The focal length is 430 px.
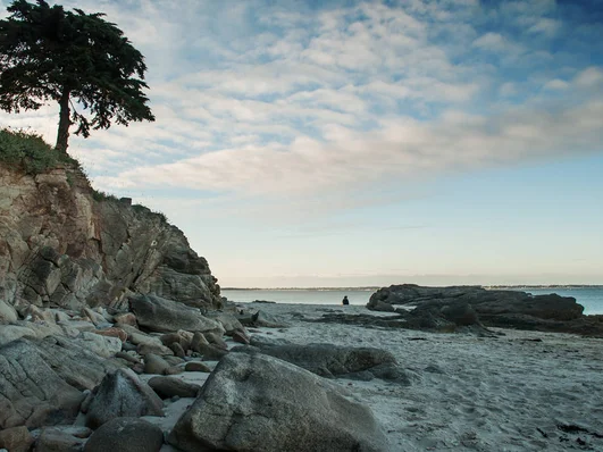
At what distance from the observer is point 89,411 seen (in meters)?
4.57

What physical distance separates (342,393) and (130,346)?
5.26 m

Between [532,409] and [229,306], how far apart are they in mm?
20674

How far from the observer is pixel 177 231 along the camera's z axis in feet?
78.0

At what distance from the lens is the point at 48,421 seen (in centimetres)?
443

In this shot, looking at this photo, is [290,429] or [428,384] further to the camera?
[428,384]

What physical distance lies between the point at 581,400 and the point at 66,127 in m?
21.1

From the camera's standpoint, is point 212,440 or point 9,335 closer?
point 212,440

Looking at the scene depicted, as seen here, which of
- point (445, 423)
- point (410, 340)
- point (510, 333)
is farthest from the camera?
point (510, 333)

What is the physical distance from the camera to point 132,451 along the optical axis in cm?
380

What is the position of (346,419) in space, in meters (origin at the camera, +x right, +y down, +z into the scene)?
(0.46, 1.98, 4.43)

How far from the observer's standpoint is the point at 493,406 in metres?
6.33

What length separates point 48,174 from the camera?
46.6ft

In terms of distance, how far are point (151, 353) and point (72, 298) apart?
22.6ft

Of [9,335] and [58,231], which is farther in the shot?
[58,231]

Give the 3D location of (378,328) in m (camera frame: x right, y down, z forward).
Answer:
(3.43, 4.59, 19.40)

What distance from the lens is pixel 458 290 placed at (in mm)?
45489

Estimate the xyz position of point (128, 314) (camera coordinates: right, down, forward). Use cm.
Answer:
(-464, 237, 1145)

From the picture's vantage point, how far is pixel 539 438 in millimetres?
5070

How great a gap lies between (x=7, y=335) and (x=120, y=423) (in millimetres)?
3332

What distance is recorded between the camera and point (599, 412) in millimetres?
6236

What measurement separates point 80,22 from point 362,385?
20288 mm

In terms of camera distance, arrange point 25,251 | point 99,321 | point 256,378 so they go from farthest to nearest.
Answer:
point 25,251 → point 99,321 → point 256,378
